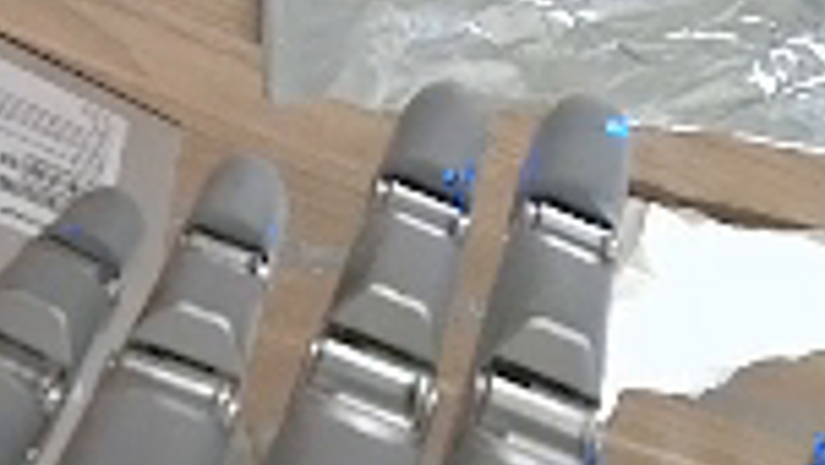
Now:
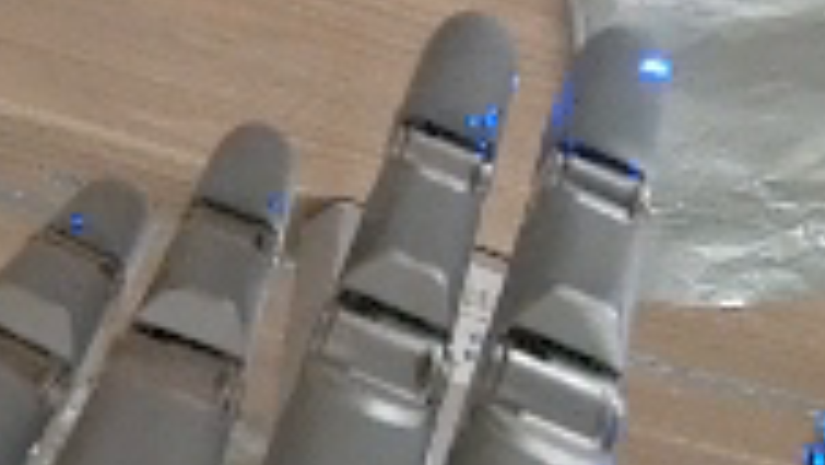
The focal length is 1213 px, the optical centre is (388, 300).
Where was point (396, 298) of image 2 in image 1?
moved
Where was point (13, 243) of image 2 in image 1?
out of view
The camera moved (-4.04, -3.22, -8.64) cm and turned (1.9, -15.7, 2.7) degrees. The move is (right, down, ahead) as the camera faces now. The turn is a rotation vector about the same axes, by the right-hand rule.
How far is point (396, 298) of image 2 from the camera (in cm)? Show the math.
Same point in image 1: it moved, so can't triangulate
Depth by eye ≈ 12.7 cm
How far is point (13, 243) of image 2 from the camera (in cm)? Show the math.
Same point in image 1: out of view, so can't triangulate
Depth by eye ≈ 49.3 cm
